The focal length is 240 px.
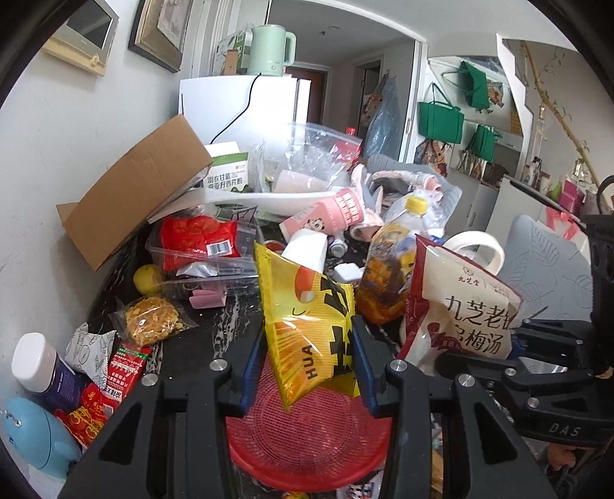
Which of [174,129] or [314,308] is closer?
[314,308]

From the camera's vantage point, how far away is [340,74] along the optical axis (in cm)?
260.0

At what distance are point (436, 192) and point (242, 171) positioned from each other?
49.4cm

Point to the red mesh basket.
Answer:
(307,453)

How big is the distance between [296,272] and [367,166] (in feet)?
2.718

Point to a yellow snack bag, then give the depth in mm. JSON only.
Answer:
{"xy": [307, 326], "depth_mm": 99}

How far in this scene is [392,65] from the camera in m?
1.553

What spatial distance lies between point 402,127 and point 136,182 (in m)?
1.986

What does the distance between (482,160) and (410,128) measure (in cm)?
102.4

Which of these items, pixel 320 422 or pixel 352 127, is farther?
pixel 352 127

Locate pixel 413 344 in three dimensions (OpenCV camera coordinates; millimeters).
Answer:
(63, 49, 121)

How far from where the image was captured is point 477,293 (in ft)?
0.327

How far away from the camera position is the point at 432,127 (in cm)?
144.2

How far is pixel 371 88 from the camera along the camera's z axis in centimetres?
229.4

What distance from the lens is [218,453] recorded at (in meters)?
0.041

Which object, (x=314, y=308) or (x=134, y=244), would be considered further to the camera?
(x=134, y=244)

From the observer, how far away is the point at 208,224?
0.388 meters

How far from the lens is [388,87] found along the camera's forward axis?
5.479 ft

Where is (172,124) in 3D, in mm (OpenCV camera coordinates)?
(-171, -173, 230)
